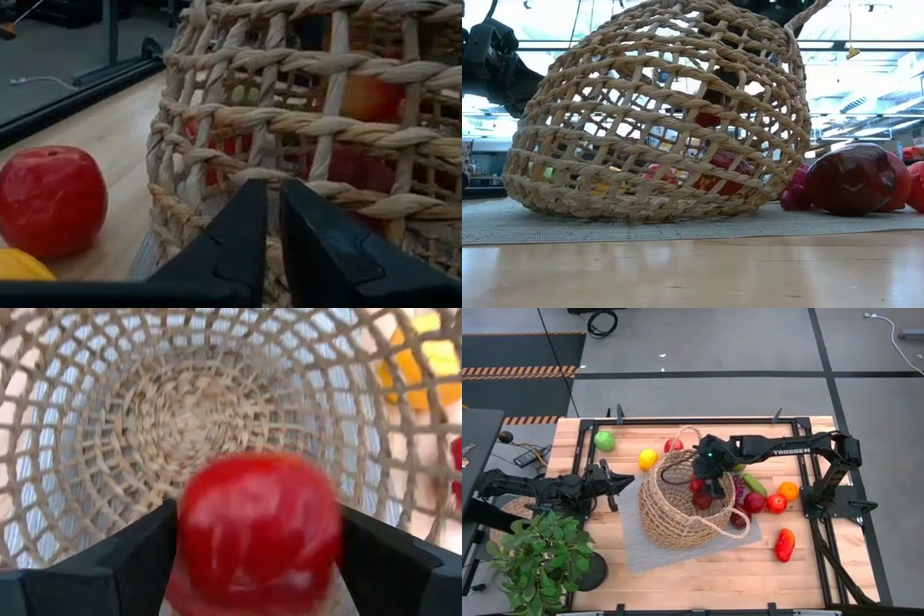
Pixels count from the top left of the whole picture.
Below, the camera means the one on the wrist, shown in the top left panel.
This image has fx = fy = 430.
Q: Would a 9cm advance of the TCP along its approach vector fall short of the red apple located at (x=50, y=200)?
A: yes
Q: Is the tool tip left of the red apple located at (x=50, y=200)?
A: no
